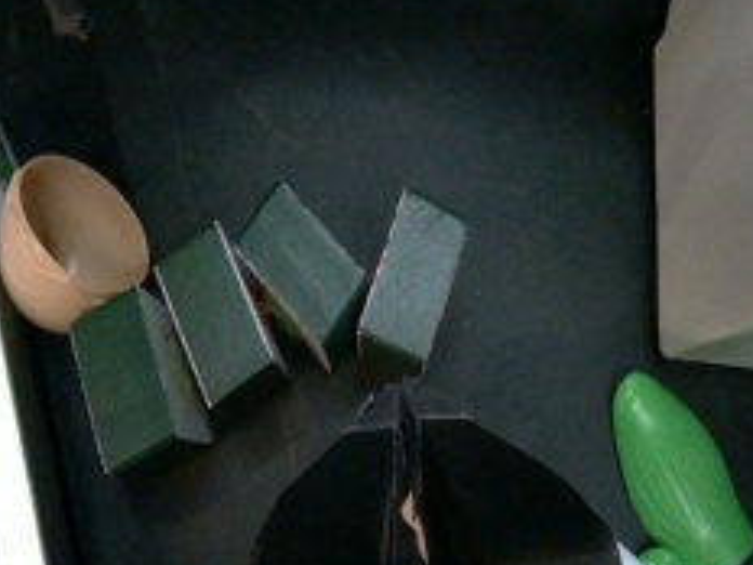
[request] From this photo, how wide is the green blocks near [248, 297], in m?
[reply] The estimated width of the green blocks near [248, 297] is 0.022 meters.
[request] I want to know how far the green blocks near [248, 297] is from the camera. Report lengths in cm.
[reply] Seen from the camera, the green blocks near [248, 297] lies at a depth of 14.6 centimeters.
